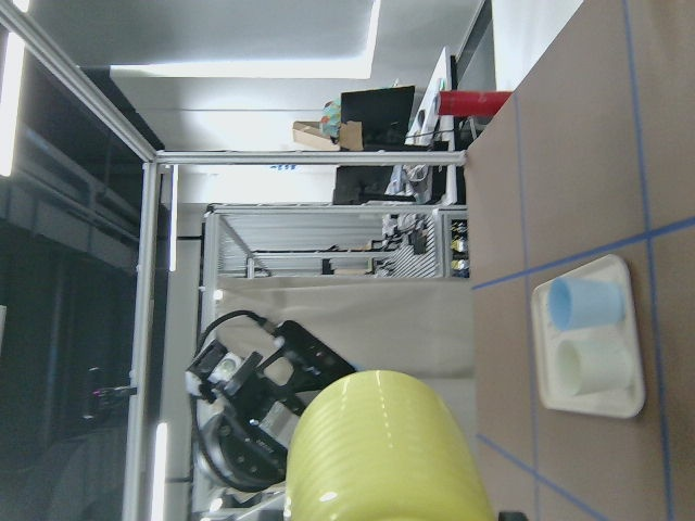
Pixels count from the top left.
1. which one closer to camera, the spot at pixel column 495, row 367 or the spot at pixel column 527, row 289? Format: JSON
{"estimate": "spot at pixel column 527, row 289"}
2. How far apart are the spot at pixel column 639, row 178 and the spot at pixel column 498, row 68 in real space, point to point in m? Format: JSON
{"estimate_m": 0.947}
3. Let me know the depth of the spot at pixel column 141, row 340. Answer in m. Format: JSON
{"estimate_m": 1.363}
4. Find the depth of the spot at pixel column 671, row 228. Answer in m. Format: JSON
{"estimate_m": 0.603}
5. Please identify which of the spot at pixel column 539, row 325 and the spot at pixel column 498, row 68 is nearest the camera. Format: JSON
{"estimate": "spot at pixel column 539, row 325"}
